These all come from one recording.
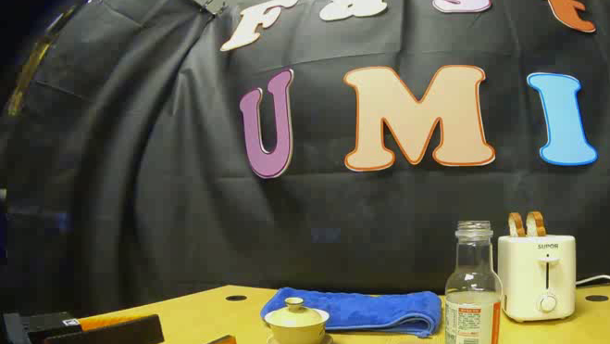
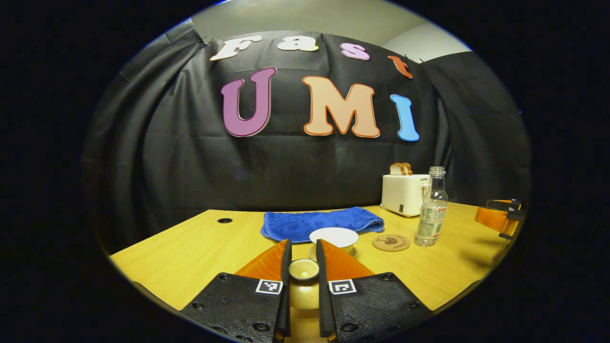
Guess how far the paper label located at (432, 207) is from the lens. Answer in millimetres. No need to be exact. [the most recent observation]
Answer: ~214 millimeters.
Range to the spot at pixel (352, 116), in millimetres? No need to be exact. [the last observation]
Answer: ~583 millimeters.
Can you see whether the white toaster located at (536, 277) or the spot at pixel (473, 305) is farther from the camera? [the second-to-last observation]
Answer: The white toaster located at (536, 277).
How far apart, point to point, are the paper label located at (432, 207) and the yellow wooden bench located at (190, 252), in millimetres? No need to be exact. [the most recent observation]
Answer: ~499 millimeters.
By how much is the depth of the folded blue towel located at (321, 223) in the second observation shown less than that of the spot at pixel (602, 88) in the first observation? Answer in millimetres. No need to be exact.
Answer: 124 millimeters.
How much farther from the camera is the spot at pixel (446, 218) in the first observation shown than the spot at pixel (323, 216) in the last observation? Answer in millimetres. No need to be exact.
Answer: 208 millimeters.
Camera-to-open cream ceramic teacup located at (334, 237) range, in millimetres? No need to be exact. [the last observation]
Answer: ~254 millimeters.
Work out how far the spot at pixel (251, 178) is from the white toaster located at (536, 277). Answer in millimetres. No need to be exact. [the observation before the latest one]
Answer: ~773 millimeters.
